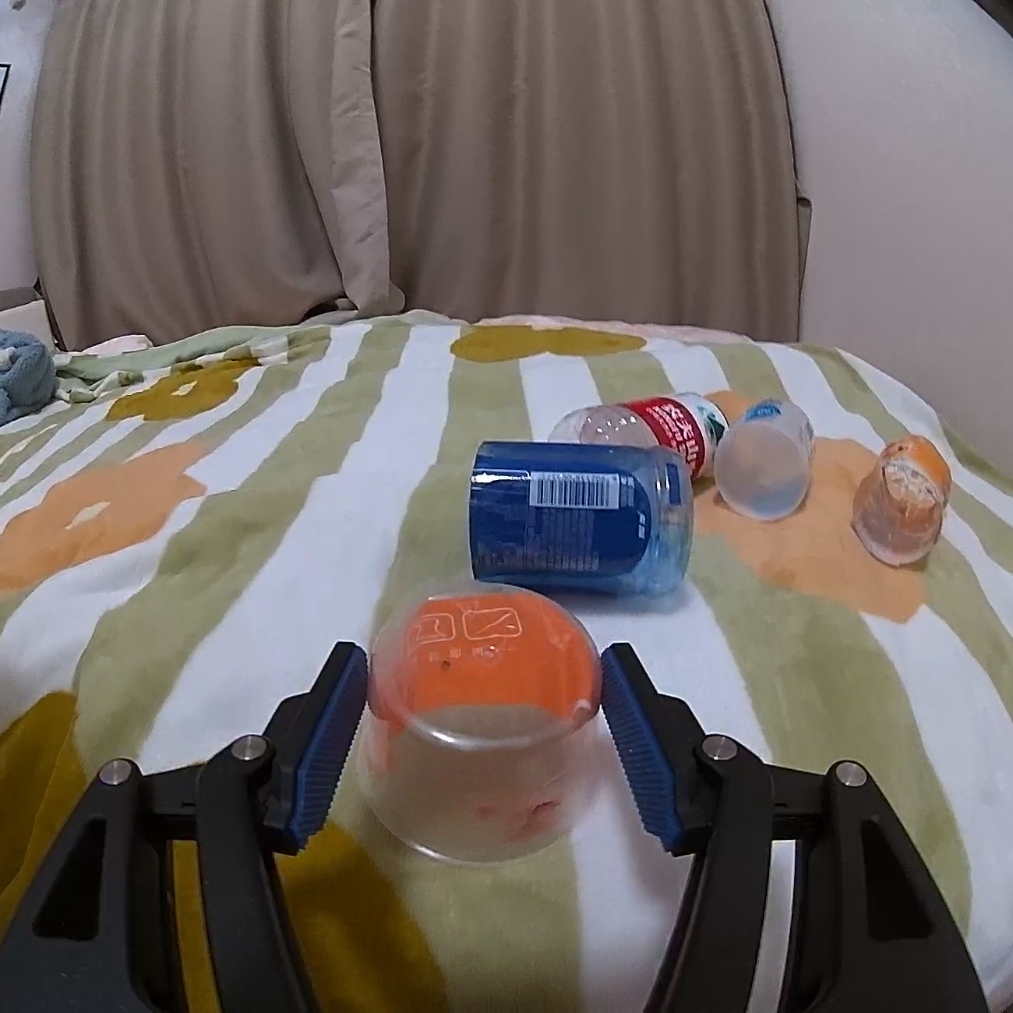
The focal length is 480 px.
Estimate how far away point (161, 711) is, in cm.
13.3
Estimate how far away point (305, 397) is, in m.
0.471
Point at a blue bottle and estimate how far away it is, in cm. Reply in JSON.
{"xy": [581, 519], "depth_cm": 17.1}
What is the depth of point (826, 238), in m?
0.663
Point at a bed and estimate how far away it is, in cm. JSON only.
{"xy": [168, 546], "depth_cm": 23.0}
